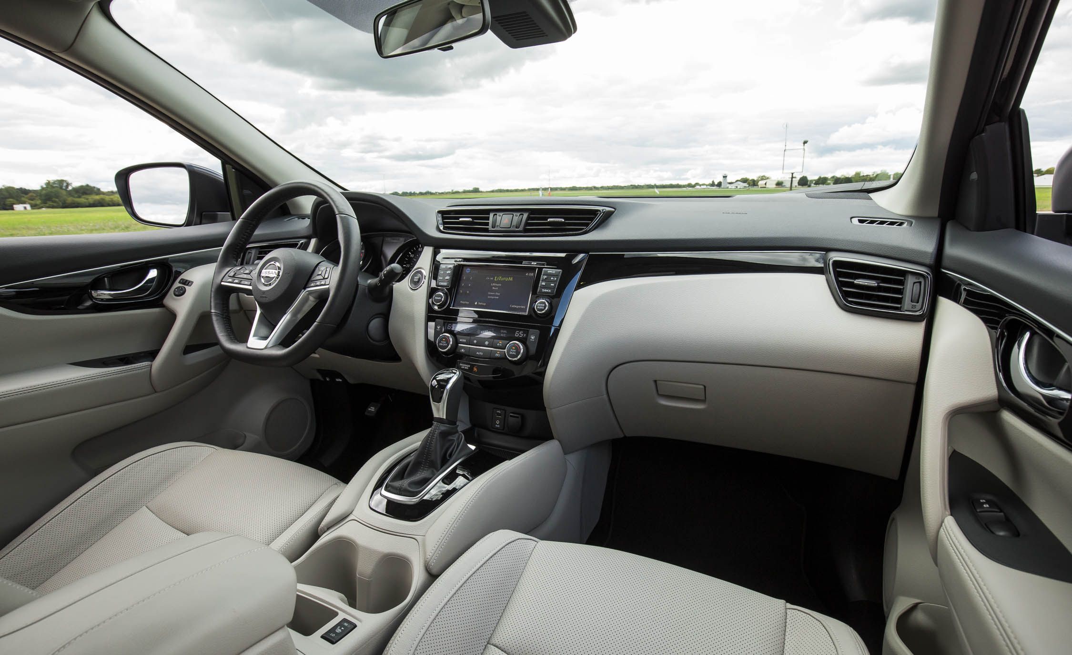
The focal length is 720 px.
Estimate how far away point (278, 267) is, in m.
1.280
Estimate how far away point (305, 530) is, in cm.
115.5
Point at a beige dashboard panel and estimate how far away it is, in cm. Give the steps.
Position in the image: (736, 341)
Endpoints: (556, 344), (916, 373)
Size in pixels = √((916 − 556)² + (373 − 344)²) = 361 px
True size ≈ 59.5 cm
Distance = focal length × true size / size in pixels = 720 × 59.5 / 361 = 118.7 cm
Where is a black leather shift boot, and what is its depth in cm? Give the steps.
Position in the image: (429, 459)
Endpoints: (397, 494), (457, 424)
Size in pixels = √((457 − 397)² + (494 − 424)²) = 92 px
True size ≈ 15.9 cm
Distance = focal length × true size / size in pixels = 720 × 15.9 / 92 = 124.4 cm
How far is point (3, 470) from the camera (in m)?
1.275
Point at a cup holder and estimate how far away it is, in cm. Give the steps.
Position in the image: (358, 575)
Endpoints: (298, 562), (410, 588)
Size in pixels = √((410 − 298)² + (588 − 562)²) = 115 px
True size ≈ 17.5 cm
Distance = focal length × true size / size in pixels = 720 × 17.5 / 115 = 109.6 cm
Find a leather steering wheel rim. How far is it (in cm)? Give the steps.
Position in the image: (333, 289)
Endpoints: (247, 362), (331, 186)
Size in pixels = √((331 − 247)² + (362 − 186)²) = 195 px
True size ≈ 34.0 cm
Distance = focal length × true size / size in pixels = 720 × 34.0 / 195 = 125.5 cm
